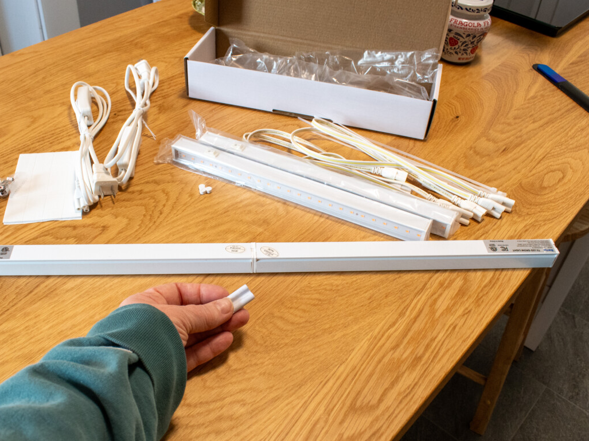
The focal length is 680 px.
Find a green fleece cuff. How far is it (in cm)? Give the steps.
Pixel: (151, 351)
Edge pixels: (123, 306), (179, 402)
Apparent span = sqrt((179 - 123)^2 + (402 - 306)^2) = 111 px
True span: about 9.1 cm
Distance = focal length * true span / apparent span = 680 * 9.1 / 111 = 55.7 cm
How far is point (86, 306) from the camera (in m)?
0.634
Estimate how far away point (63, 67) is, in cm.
93.7
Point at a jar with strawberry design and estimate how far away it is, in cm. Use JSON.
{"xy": [466, 25], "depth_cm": 92.9}
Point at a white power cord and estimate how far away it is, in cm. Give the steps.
Pixel: (124, 144)
Edge pixels: (84, 211), (132, 65)
Apparent span = sqrt((132 - 84)^2 + (211 - 65)^2) = 154 px
True span: about 17.8 cm
Distance = focal length * true span / apparent span = 680 * 17.8 / 154 = 78.6 cm
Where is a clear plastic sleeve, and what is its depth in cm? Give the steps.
Pixel: (303, 171)
Edge pixels: (165, 142), (458, 223)
Apparent span = sqrt((458 - 165)^2 + (223 - 142)^2) = 304 px
True span: about 33.7 cm
Distance = focal length * true span / apparent span = 680 * 33.7 / 304 = 75.4 cm
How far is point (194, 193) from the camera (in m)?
0.751
